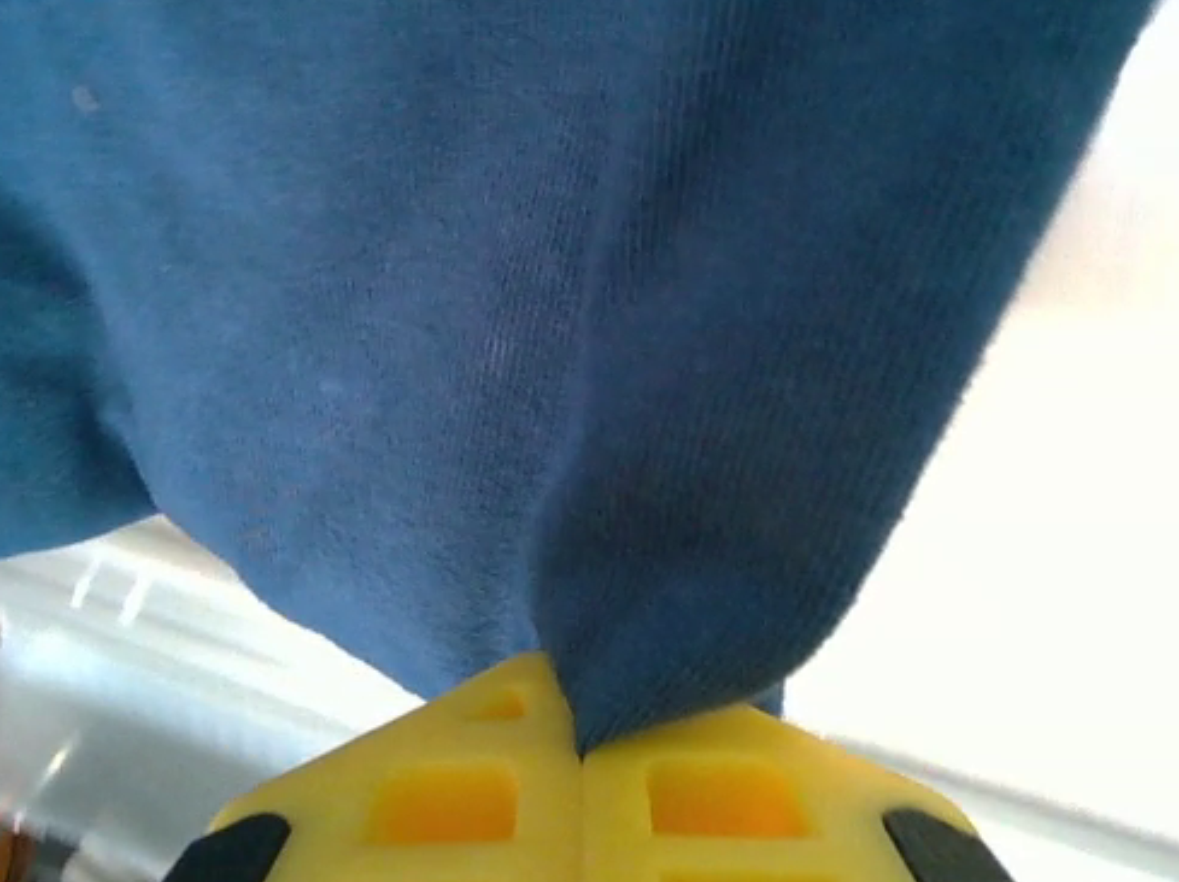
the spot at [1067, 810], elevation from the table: 0.000 metres
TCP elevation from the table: 0.047 metres
